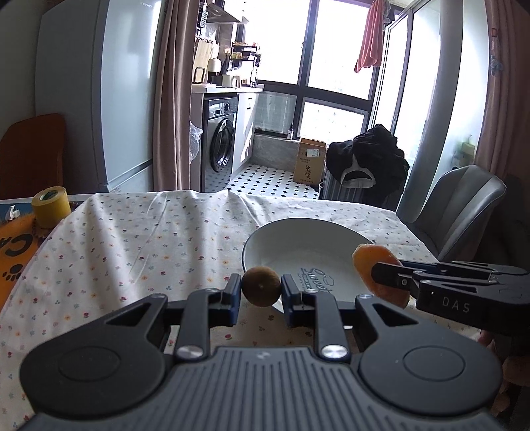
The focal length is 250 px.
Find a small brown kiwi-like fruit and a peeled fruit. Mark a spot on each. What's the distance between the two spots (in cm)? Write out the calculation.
Small brown kiwi-like fruit: pixel (260, 281), depth ≈ 13.4 cm
Peeled fruit: pixel (367, 255), depth ≈ 21.2 cm
Difference in the image plane ≈ 9.8 cm
Depth difference = 21.2 − 13.4 = 7.8 cm
Total distance = √(difference in the image plane² + depth difference²) = √(9.8² + 7.8²) = 12.5 cm
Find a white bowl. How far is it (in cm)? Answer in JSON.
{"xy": [313, 250], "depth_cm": 36.3}
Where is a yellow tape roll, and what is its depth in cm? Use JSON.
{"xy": [50, 204], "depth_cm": 31.4}
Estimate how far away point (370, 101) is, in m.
2.266
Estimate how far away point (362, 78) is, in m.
2.194
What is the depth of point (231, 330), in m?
0.241
